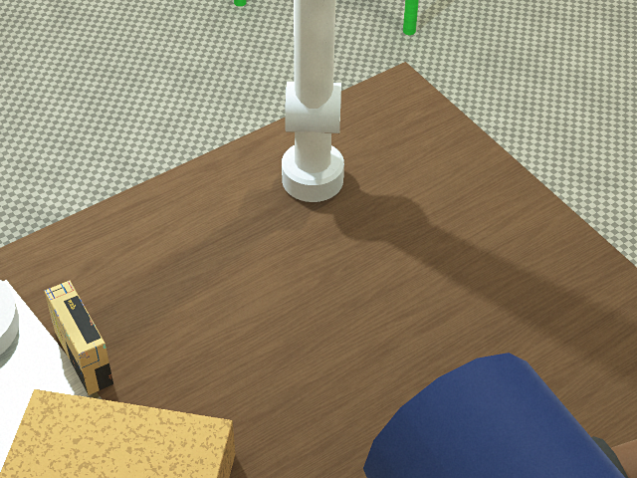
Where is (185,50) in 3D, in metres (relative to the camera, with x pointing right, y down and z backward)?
(-0.281, -0.398, -2.494)

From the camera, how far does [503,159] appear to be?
4.510 feet

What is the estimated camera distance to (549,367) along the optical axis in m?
1.181

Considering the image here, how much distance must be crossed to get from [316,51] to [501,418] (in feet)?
2.161

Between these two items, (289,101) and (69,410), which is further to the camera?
(289,101)

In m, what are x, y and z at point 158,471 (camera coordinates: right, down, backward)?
(-0.139, 0.203, -1.031)

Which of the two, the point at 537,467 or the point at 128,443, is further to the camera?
the point at 128,443

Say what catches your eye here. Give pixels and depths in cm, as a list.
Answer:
- box (79, 338): 111.3 cm

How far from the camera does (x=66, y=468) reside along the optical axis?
1.032 metres

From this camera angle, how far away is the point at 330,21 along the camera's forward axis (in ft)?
3.808

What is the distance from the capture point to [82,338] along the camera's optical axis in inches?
43.81

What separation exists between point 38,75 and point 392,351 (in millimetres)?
1476

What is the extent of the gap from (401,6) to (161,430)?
171.8 cm

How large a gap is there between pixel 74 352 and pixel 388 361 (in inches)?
12.17

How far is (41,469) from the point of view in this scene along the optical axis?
1.031m

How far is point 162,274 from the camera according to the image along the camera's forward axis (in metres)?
1.255

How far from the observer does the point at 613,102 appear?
2.403 m

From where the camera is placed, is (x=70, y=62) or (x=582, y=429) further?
(x=70, y=62)
